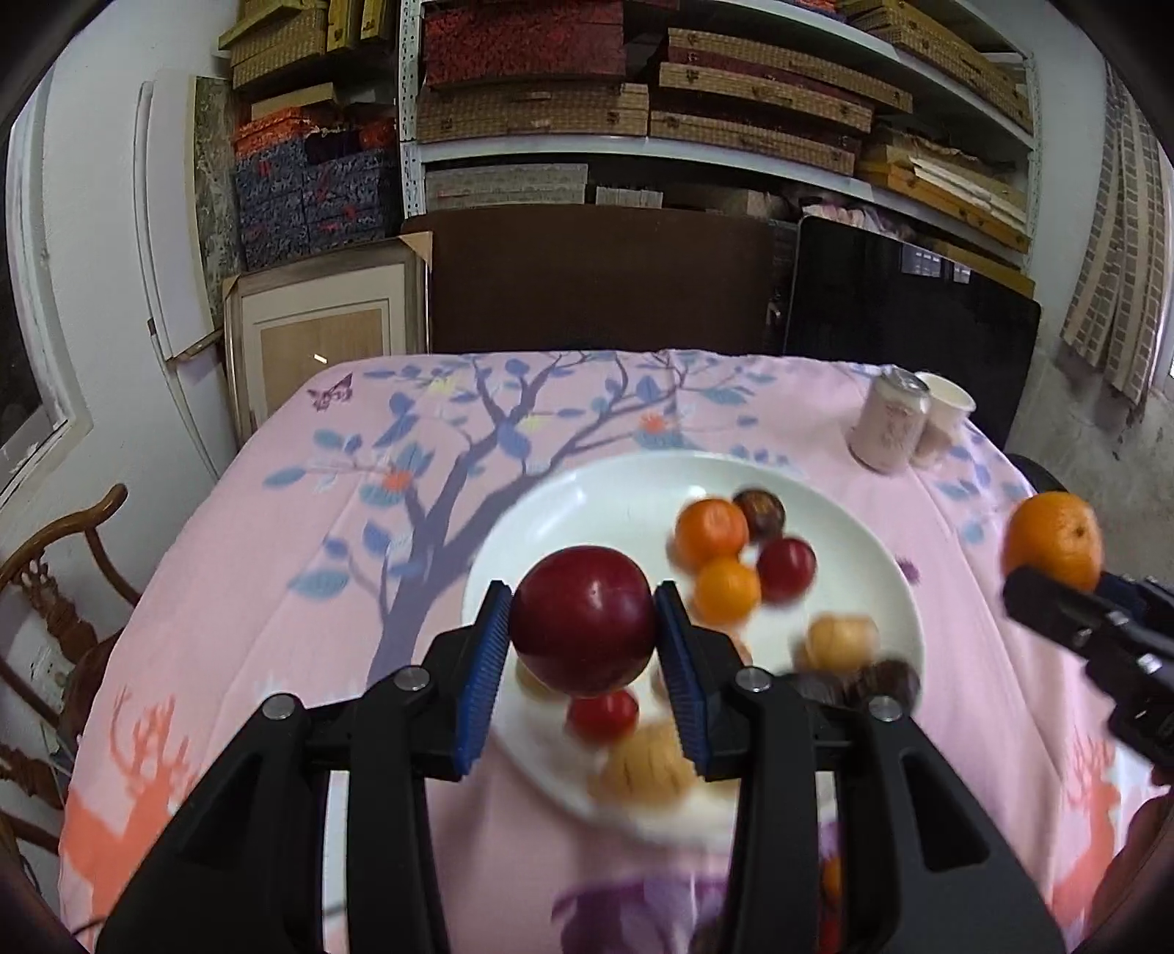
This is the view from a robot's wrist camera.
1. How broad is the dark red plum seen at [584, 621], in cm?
I'd put it at 3.7 centimeters.
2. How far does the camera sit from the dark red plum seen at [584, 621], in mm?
The depth is 101 millimeters.
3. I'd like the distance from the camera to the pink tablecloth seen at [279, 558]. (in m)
0.262 meters.
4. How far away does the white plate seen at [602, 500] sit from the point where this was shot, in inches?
About 11.8 inches.
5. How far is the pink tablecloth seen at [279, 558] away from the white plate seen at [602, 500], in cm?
Roughly 23.1 centimeters.
